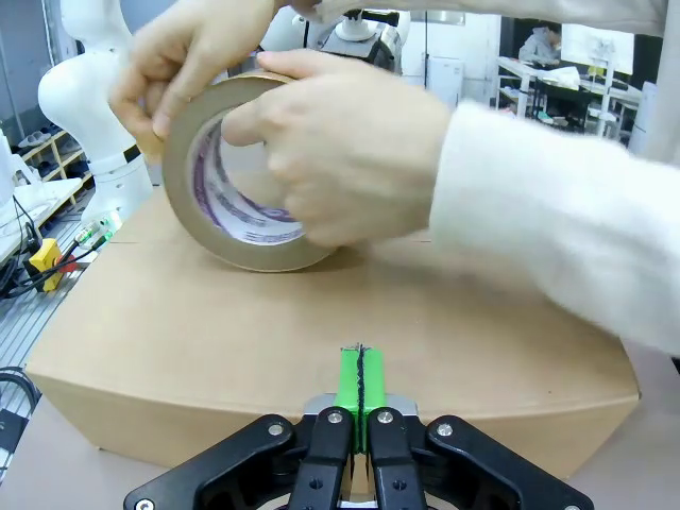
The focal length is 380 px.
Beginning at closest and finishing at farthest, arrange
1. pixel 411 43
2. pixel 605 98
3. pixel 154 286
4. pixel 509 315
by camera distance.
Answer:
pixel 509 315 → pixel 154 286 → pixel 605 98 → pixel 411 43

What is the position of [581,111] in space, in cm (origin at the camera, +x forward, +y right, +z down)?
(223.1, 173.1, -110.4)

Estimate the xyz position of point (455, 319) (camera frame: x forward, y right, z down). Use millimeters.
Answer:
(192, 59, 28)

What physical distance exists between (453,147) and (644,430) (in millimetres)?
272

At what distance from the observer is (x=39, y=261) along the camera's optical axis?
57.2cm

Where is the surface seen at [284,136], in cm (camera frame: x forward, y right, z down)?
(16.7, -2.6, -5.8)

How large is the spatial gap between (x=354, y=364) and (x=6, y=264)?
34.05 inches

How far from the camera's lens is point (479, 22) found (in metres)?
3.177

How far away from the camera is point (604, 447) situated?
0.213 m

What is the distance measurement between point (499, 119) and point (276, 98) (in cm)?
9.9

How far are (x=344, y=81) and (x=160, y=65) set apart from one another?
12.2 cm

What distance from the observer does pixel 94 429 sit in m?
0.202

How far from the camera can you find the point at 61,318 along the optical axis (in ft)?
0.670

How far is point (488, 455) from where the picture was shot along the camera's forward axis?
83 mm

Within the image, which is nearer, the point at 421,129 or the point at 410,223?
the point at 421,129

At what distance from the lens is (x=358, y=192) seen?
16.7cm

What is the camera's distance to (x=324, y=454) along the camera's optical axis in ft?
0.283

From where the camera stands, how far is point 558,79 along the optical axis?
85.14 inches

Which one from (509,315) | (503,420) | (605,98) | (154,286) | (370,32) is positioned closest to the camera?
(503,420)

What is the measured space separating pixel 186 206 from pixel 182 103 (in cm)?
6.1

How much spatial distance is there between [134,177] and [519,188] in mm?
692

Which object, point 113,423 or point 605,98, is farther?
point 605,98
